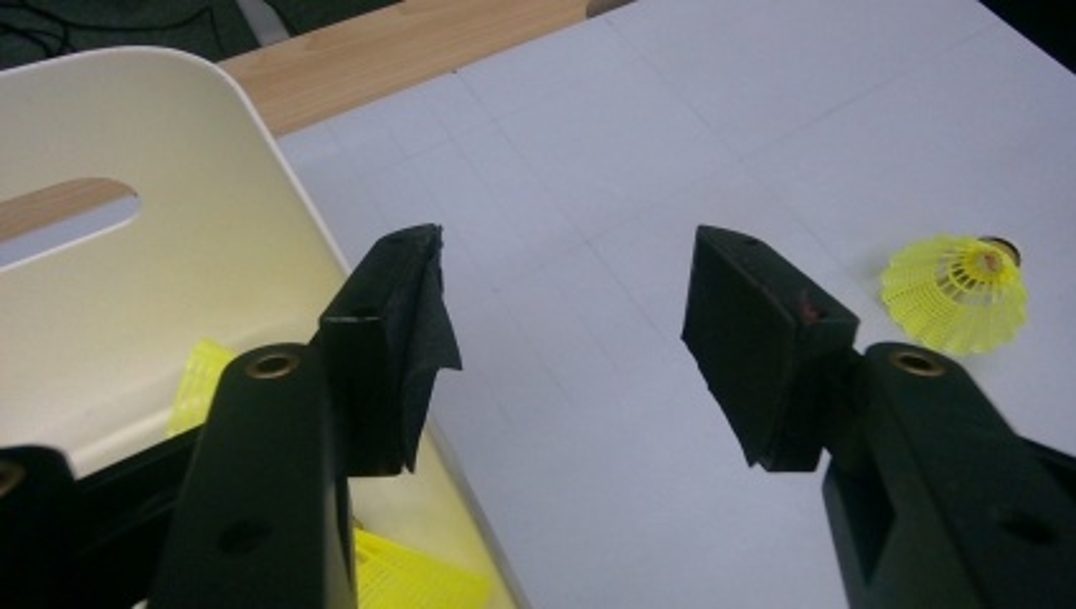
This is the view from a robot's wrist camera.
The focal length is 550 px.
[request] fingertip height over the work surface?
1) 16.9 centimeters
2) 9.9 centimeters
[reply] 1
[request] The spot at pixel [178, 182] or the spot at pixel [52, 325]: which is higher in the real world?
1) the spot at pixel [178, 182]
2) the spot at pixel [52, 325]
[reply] 1
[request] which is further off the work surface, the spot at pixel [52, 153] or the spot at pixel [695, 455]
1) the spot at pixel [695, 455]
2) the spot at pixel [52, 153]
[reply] 2
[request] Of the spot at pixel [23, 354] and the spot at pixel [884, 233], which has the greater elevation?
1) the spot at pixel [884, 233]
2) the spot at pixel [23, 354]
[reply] 2
